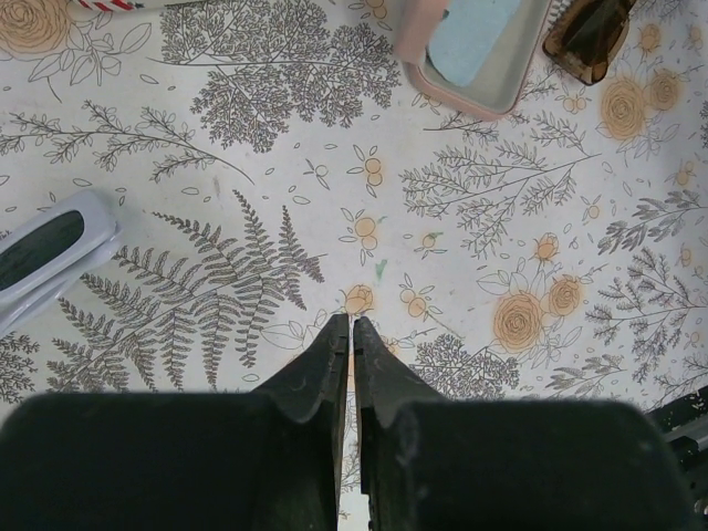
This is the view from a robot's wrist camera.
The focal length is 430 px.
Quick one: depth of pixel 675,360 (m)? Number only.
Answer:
0.344
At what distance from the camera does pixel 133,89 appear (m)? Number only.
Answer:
0.218
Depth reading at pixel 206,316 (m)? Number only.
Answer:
0.237
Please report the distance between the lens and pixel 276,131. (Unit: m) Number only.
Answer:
0.240
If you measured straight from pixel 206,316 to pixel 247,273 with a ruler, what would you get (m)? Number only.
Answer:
0.032
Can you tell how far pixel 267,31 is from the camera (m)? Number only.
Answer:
0.234
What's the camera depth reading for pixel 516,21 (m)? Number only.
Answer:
0.278
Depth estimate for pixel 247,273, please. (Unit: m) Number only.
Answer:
0.242
